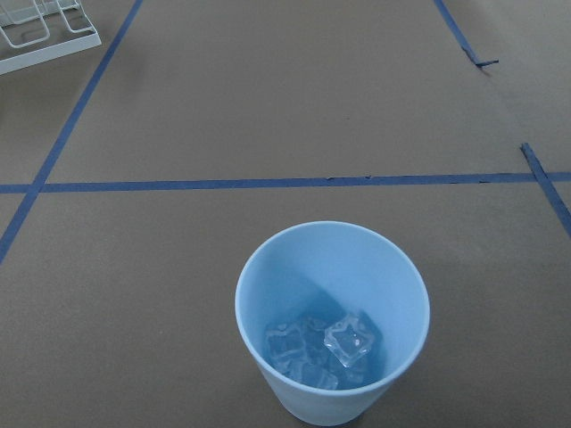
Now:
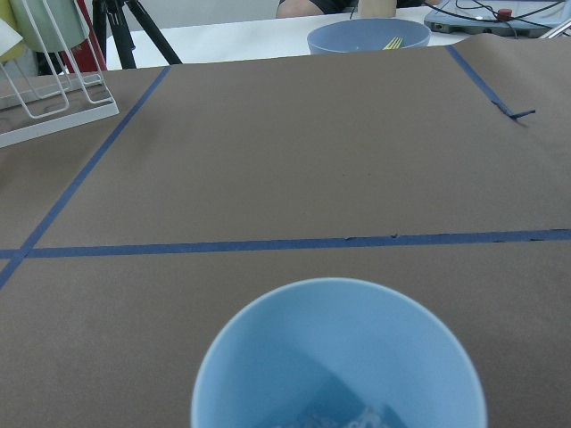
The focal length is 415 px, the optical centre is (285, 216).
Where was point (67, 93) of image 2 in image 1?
[44, 18]
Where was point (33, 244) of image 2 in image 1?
[44, 180]
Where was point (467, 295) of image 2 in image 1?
[425, 227]
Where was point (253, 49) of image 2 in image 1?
out of view
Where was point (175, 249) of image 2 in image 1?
[178, 186]
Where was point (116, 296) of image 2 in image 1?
[132, 227]
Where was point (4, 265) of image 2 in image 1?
[21, 199]
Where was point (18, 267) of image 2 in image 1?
[35, 201]
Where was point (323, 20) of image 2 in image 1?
out of view
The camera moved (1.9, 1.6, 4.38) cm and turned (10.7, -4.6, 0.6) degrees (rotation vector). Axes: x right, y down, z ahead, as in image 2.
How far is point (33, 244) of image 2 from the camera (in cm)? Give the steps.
Match in image 1: (44, 180)
Lens distortion: small
With the camera's turn undone = (44, 180) rotated by (-10.7, 4.6, -0.6) degrees = (86, 260)
Disparity in x = 86 - 33 = 53 px
Pixels from centre = 86 - 285 = -199 px
Depth = (focal length × move right - pixels from centre × move ahead) / disparity = (415 × 1.9 - (-199) × 4.38) / 53 = (788.5 - (-871.62)) / 53 = 1660.12 / 53 = 31.3 cm
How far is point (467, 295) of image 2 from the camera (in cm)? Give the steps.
Match in image 1: (425, 227)
Lens distortion: small
With the camera's turn undone = (425, 227) rotated by (-10.7, 4.6, -0.6) degrees = (468, 306)
Disparity in y = 306 - 295 = 11 px
Pixels from centre = 306 - 216 = 90 px
Depth = (focal length × move down - pixels from centre × move ahead) / disparity = (415 × 1.6 - 90 × 4.38) / 11 = (664 - 394.2) / 11 = 269.8 / 11 = 24.5 cm
